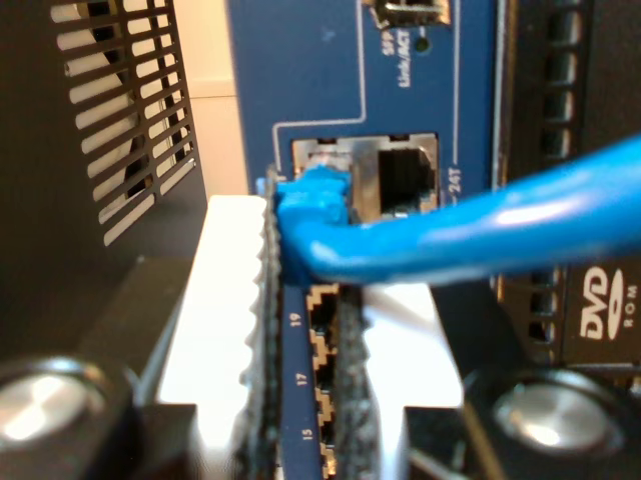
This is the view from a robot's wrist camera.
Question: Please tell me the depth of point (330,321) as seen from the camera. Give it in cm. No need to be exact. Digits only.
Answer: 13

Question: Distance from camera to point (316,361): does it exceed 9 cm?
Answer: Yep.

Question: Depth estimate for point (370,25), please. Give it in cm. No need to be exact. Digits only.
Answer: 10

